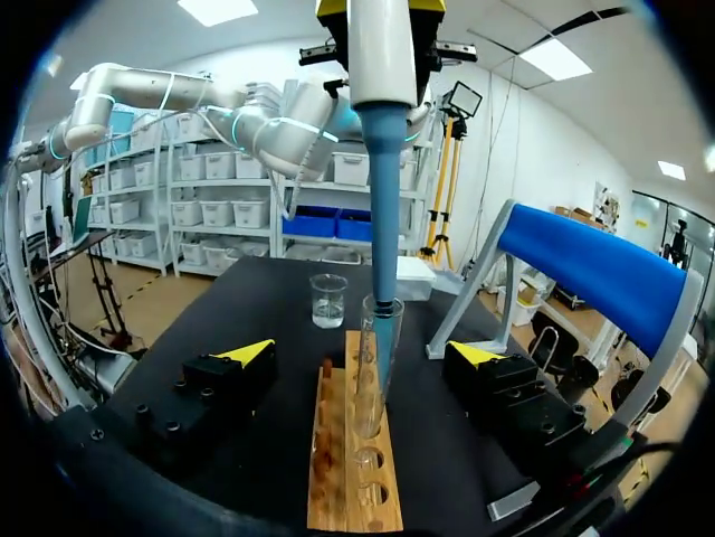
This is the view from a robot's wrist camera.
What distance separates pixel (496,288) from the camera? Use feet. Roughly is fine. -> 8
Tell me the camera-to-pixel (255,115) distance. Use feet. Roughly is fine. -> 1
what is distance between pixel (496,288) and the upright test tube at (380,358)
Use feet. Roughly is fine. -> 9
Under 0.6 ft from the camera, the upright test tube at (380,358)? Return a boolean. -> true
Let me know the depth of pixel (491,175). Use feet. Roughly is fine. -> 7
